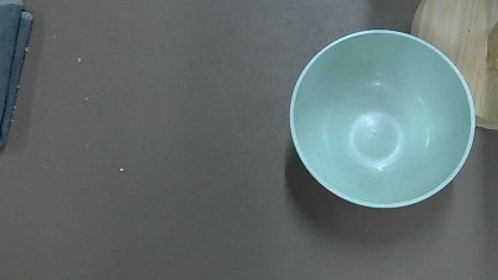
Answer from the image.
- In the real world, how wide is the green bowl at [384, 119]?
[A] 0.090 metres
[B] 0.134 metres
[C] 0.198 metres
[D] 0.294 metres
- [B]
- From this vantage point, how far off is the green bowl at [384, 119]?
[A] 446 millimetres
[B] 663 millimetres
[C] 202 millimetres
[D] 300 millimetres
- [A]
